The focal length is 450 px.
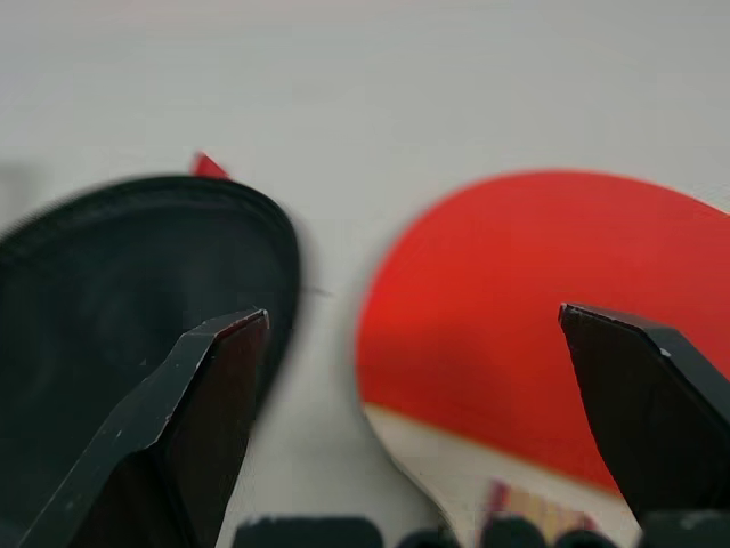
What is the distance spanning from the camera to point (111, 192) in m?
0.237

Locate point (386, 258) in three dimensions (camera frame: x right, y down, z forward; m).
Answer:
(0.011, -0.006, 0.193)

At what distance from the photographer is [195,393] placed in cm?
6.5

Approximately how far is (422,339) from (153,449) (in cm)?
12.1

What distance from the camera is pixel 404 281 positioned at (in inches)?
7.25

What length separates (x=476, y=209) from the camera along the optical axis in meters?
0.205

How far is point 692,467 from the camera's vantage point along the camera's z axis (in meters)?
0.062

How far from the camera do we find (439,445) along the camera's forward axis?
14.3 cm

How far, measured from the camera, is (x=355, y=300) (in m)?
0.185

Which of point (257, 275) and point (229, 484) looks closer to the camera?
point (229, 484)

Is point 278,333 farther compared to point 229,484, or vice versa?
point 278,333

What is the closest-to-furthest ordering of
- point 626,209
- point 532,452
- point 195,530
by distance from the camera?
point 195,530 → point 532,452 → point 626,209

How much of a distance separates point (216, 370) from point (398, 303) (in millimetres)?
112

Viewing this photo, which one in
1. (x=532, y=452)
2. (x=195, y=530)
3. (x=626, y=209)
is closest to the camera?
(x=195, y=530)

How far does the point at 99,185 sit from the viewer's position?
26.1 cm

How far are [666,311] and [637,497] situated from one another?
0.113m

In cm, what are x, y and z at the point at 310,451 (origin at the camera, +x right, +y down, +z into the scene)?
(-1.7, 6.0, 14.9)

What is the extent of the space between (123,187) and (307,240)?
0.110 meters

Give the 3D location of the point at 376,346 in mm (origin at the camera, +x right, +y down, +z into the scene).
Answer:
(6, 27, 167)

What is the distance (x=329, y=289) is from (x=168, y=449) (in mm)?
133

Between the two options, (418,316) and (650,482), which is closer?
(650,482)

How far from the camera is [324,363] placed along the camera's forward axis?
17.0 centimetres
